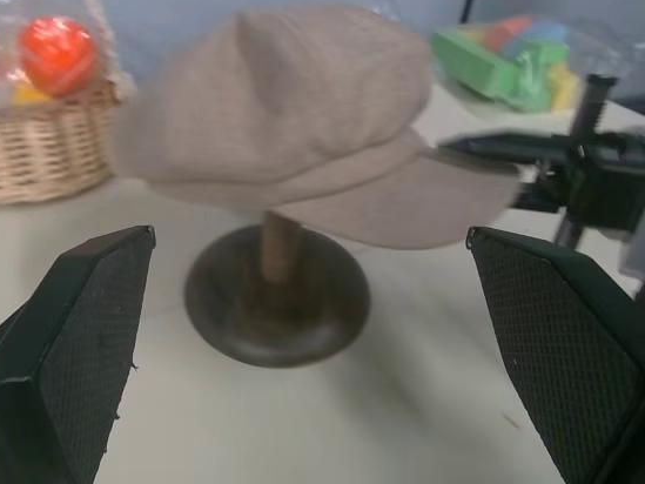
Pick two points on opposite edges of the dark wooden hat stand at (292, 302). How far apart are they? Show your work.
Physical span ≈ 14.5 cm
Edge pixels: (194, 262), (361, 331)
Apparent span = √((361 - 194)² + (331 - 262)²) = 181 px
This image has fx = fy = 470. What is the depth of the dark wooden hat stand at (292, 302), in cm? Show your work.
Depth = focal length · physical span / apparent span = 470 · 14.5 / 181 = 37.7 cm
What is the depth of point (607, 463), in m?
0.064
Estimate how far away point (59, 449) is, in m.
0.061
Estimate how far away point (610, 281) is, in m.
0.070
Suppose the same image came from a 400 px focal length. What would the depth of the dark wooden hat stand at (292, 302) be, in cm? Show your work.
Depth = focal length · physical span / apparent span = 400 · 14.5 / 181 = 32.0 cm
